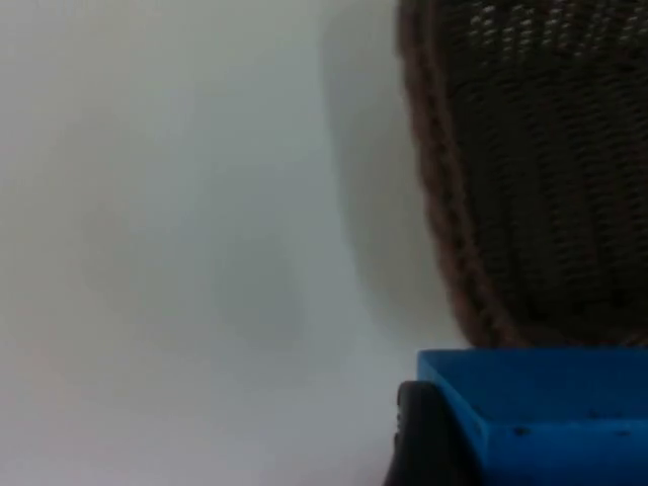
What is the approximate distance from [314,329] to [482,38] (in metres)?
0.169

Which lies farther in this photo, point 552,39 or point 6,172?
point 552,39

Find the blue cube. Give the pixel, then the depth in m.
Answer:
(548, 409), 0.093 m

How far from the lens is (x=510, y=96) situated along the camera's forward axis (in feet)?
1.088

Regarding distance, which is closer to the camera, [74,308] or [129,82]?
[74,308]

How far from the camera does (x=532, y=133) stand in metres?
0.327

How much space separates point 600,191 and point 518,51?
0.085 meters

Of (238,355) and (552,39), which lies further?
(552,39)

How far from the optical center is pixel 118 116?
0.315 metres

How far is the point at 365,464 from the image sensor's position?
282mm

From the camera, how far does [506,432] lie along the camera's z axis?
87 mm

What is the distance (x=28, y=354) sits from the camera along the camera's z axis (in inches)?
10.89

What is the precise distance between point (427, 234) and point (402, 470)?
24.6 centimetres

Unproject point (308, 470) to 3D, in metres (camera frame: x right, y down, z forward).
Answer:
(-0.009, 0.096, 0.278)

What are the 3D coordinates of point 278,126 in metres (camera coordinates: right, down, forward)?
(-0.026, -0.067, 0.326)

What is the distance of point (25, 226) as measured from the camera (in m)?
0.293

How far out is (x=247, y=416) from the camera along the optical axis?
0.923ft

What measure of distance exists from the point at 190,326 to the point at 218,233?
4.7 centimetres
